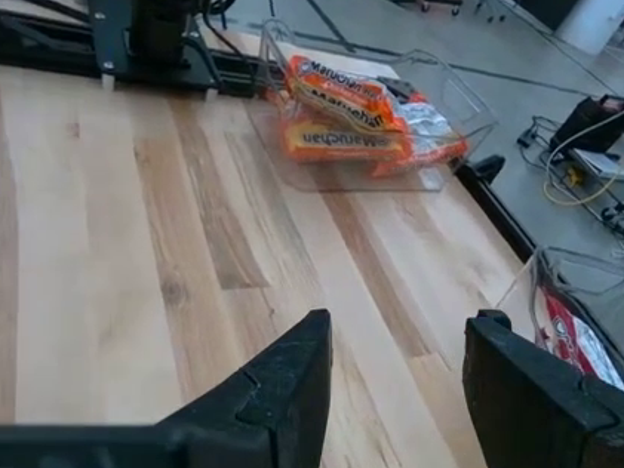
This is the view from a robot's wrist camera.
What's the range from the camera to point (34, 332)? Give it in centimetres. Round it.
31 centimetres
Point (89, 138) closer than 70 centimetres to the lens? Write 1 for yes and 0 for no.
1
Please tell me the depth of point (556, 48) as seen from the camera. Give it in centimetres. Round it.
503 centimetres
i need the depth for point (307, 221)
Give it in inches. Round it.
18 inches
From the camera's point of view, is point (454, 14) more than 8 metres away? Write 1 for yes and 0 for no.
0
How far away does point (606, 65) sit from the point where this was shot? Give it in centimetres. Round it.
510 centimetres
